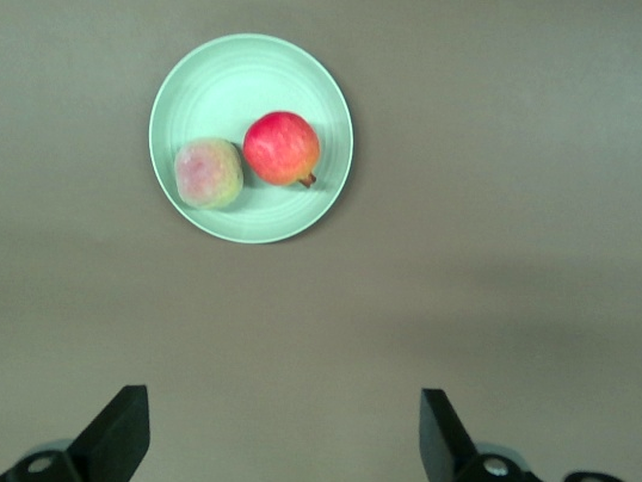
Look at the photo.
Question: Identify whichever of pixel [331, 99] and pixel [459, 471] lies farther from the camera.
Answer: pixel [331, 99]

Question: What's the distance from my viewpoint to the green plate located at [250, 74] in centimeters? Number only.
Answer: 51.3

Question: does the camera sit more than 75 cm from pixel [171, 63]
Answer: No.

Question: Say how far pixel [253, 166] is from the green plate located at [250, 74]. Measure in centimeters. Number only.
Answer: 11.7

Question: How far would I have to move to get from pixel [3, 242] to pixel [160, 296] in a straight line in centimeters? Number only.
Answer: 20.8

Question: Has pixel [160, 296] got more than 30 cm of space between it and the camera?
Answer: Yes.

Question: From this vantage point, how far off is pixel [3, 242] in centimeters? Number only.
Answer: 57.0

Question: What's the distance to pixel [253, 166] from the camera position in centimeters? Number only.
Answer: 47.5

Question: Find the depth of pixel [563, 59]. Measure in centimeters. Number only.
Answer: 50.0

